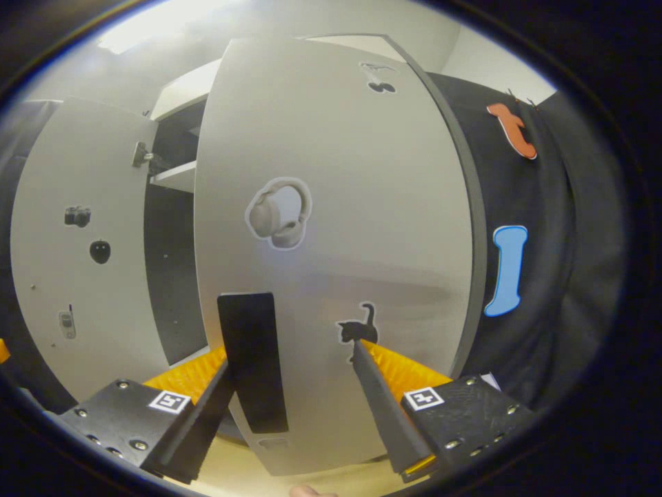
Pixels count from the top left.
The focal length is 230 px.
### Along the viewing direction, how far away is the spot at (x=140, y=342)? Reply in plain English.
Relative to the camera, the spot at (x=140, y=342) sits at a depth of 8.9 inches.

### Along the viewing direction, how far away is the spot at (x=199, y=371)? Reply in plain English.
Relative to the camera, the spot at (x=199, y=371) sits at a depth of 3.5 inches.

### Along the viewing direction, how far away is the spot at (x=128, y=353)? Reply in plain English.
Relative to the camera, the spot at (x=128, y=353) sits at a depth of 7.6 inches.

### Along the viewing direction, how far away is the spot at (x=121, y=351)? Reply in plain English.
Relative to the camera, the spot at (x=121, y=351) sits at a depth of 7.2 inches.

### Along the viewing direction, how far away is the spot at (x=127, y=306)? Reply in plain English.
Relative to the camera, the spot at (x=127, y=306) sits at a depth of 8.7 inches.

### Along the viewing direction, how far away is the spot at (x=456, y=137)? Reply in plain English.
Relative to the camera, the spot at (x=456, y=137) sits at a depth of 7.1 inches.

